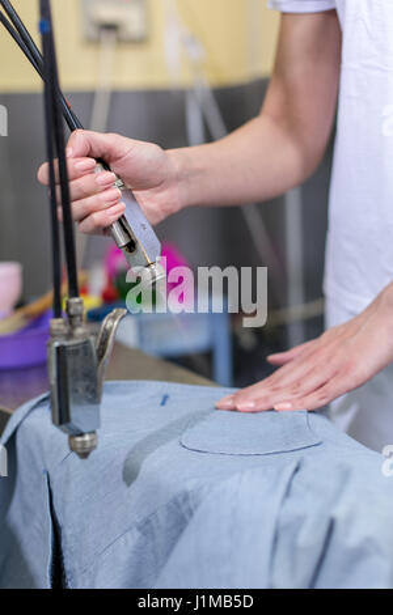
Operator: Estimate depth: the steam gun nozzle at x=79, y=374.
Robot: 83.1 cm
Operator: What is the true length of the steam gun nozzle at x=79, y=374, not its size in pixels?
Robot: 11.5 cm
